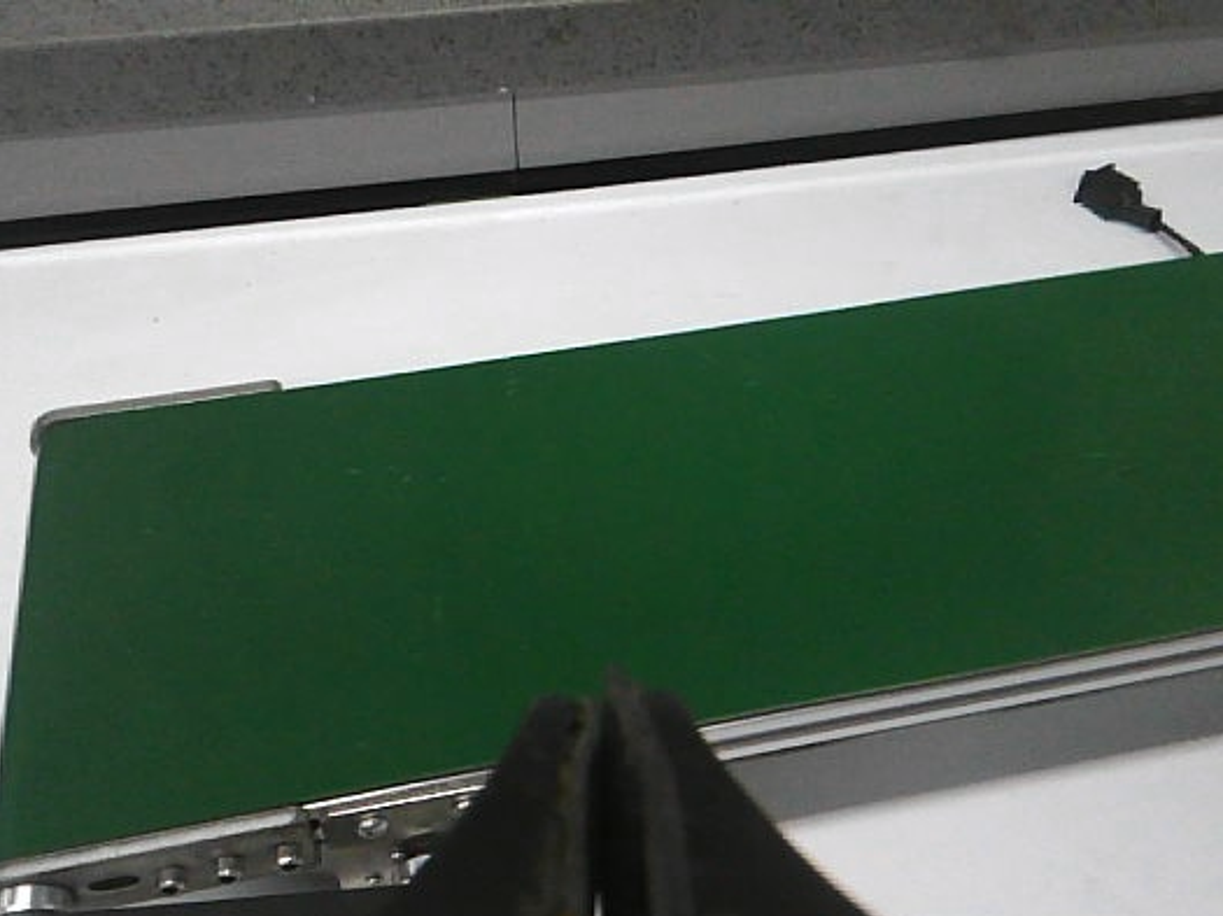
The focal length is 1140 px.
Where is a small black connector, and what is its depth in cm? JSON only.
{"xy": [1110, 192], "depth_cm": 54.1}
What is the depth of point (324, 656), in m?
0.317
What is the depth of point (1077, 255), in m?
0.530
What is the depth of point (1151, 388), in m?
0.381
